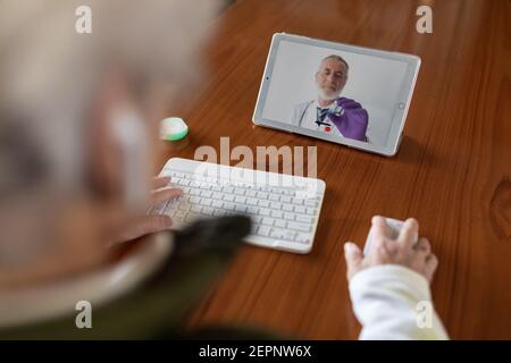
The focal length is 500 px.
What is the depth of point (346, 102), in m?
0.930
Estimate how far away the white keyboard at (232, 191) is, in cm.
82.8
